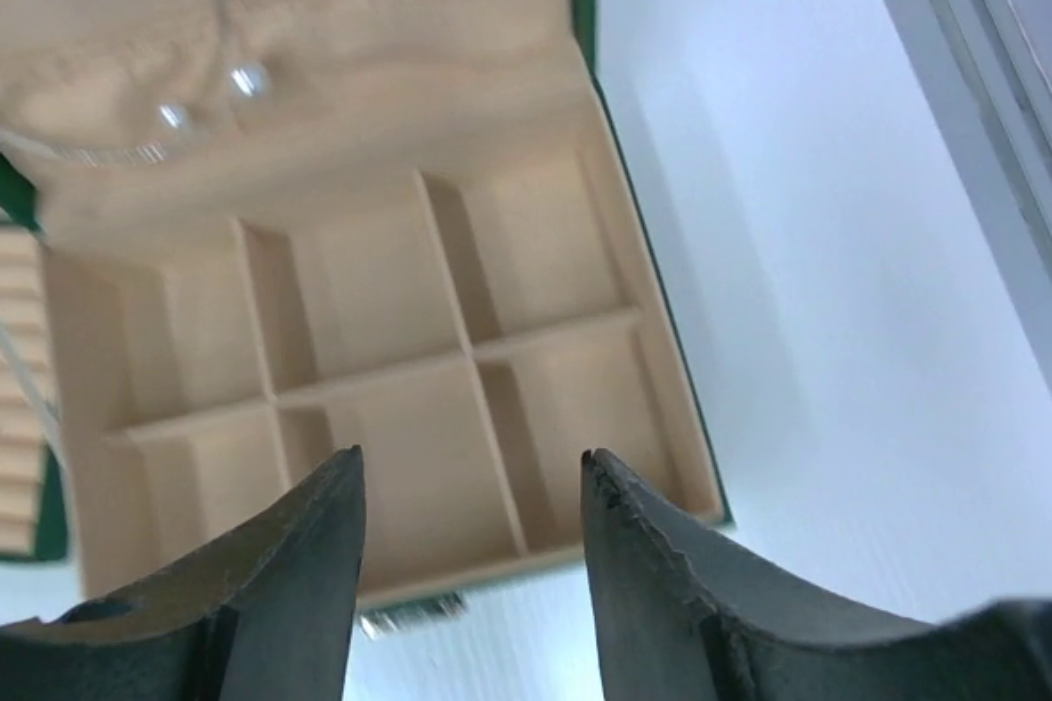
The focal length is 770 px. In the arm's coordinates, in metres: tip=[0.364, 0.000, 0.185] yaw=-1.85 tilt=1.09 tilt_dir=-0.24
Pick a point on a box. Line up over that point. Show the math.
Box: pixel (364, 280)
Where the gripper would land: (505, 498)
Gap right in the picture ≈ -0.062 m
Gap up in the picture ≈ 0.098 m
Picture right, in the arm's axes = (cos(yaw), sin(yaw)) = (cos(-1.85), sin(-1.85)) = (-0.276, -0.961)
Picture up, in the arm's axes = (-sin(yaw), cos(yaw)) = (0.961, -0.276)
Move = gap right × picture right + gap up × picture up = -0.062 × (-0.276, -0.961) + 0.098 × (0.961, -0.276) = (0.111, 0.033) m
New position = tip + move = (0.364, 0.000) + (0.111, 0.033) = (0.475, 0.033) m
Length of the move = √(0.111² + 0.033²) = 0.116 m
Lined up before the move (within 0.02 m)? 0.116 ≥ 0.02, so no
